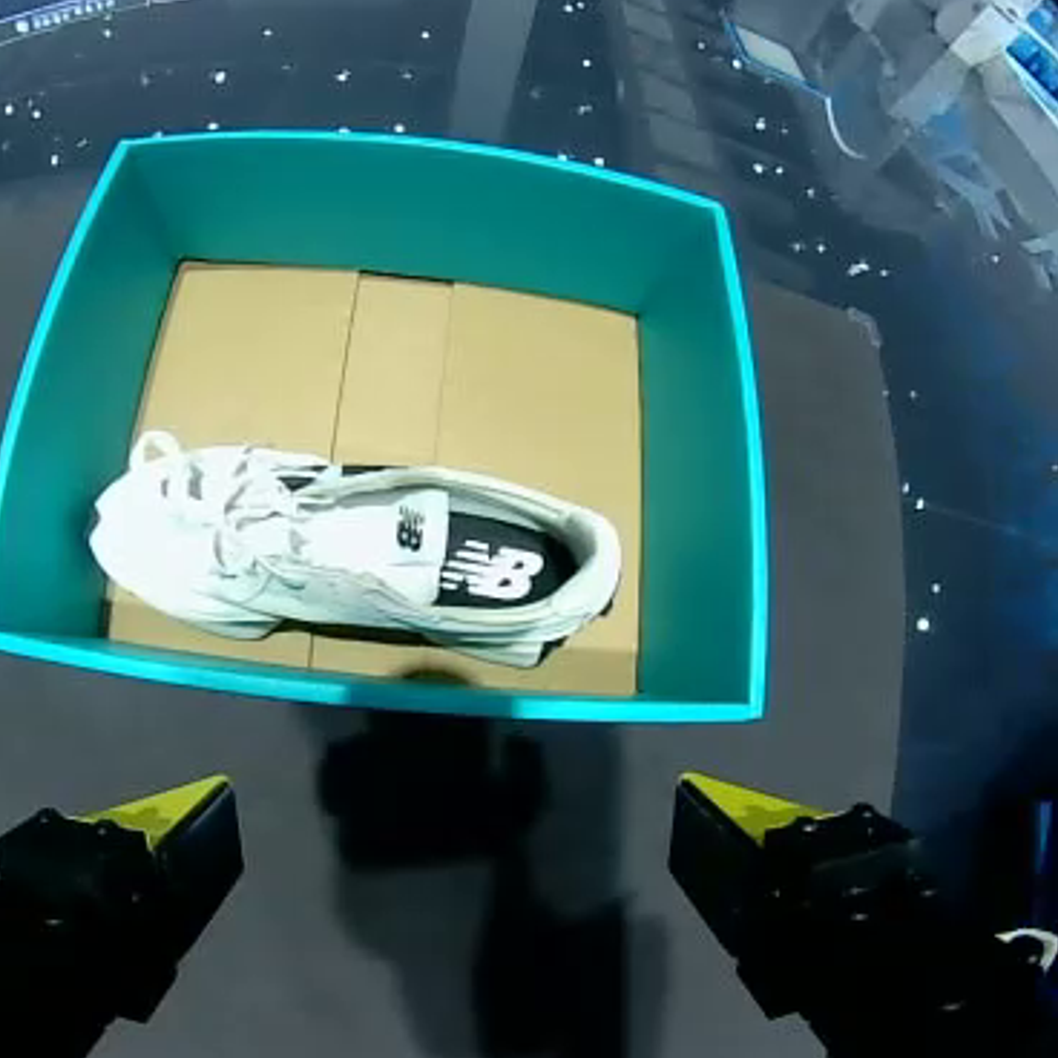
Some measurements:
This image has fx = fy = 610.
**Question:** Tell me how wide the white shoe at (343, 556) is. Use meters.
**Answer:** 0.076

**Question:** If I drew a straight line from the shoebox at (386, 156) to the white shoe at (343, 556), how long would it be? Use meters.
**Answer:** 0.229

